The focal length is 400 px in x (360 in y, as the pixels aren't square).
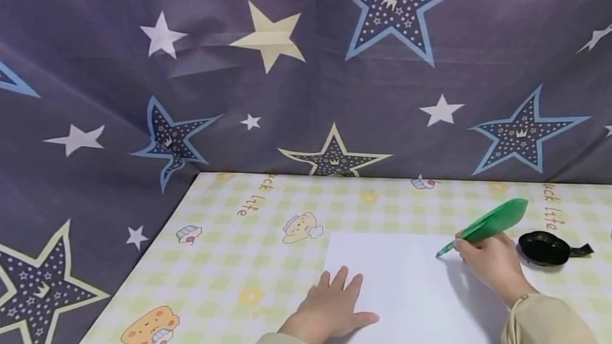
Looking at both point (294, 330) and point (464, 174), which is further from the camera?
point (464, 174)

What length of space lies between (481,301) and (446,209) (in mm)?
201

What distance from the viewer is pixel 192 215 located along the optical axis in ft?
2.36

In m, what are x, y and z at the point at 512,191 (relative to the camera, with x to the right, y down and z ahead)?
(0.365, 0.038, 0.667)

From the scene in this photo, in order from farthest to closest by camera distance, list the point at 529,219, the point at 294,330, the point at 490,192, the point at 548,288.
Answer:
the point at 490,192
the point at 529,219
the point at 548,288
the point at 294,330

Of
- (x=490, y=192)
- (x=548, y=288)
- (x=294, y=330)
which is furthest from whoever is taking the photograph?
(x=490, y=192)

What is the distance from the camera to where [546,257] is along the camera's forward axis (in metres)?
0.53

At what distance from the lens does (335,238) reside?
2.056 ft

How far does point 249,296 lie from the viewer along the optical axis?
0.56 m

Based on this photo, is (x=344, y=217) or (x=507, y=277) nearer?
(x=507, y=277)

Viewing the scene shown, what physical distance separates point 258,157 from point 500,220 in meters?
0.46

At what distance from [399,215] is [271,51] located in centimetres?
35.0

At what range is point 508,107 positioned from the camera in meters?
0.59

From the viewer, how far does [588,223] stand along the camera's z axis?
58.3cm

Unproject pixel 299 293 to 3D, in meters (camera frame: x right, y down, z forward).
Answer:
(-0.009, 0.186, 0.548)

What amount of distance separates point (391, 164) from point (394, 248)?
0.19 m

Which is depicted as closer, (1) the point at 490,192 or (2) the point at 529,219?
(2) the point at 529,219

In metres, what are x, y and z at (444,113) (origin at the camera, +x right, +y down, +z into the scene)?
(0.213, -0.101, 0.598)

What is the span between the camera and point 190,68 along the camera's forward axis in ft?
2.07

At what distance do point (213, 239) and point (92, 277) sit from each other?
0.17m

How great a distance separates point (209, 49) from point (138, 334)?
44.4cm

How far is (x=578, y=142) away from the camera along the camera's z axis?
0.63 metres

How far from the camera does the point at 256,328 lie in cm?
51.2
